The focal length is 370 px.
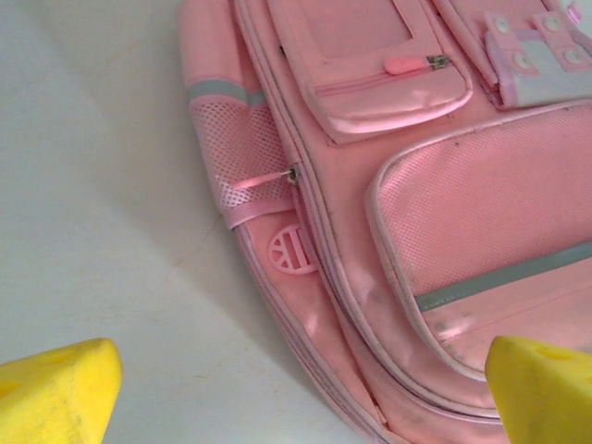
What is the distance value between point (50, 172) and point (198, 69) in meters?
0.116

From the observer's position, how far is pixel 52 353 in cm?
8.1

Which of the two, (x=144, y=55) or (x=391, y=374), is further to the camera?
(x=144, y=55)

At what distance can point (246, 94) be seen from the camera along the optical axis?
0.816 feet

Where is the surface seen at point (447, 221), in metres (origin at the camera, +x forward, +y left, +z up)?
(0.215, -0.089, 0.000)

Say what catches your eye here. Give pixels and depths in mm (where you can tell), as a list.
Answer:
- round pink badge [291,250]: 232 mm
- mesh side pocket [245,166]

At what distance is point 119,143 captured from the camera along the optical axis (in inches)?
9.83

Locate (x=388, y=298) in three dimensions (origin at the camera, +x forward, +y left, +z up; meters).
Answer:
(0.215, -0.055, -0.045)

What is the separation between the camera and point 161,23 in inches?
11.16

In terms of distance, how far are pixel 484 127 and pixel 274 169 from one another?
0.137 metres

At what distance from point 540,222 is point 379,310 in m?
0.110

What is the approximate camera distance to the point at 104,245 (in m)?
0.231

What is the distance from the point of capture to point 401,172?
216 mm

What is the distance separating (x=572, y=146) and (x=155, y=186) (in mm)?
275

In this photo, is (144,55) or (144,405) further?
(144,55)

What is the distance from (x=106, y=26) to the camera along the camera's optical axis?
26.9cm

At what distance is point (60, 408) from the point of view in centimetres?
7.3
